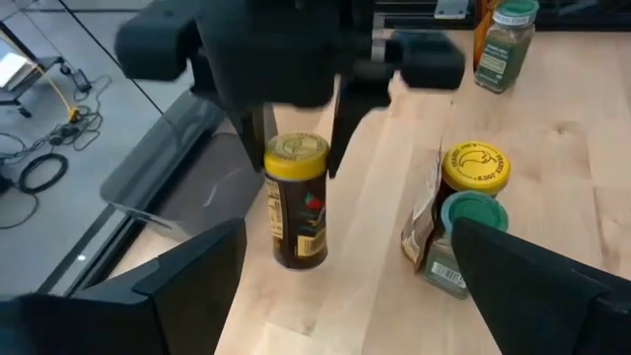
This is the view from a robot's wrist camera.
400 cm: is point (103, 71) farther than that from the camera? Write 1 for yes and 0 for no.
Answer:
0
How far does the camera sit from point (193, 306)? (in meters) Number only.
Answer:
0.07
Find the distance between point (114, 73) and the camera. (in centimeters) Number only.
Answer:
246
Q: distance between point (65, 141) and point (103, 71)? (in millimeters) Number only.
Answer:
782
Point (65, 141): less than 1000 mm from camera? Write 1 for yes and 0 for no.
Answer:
0
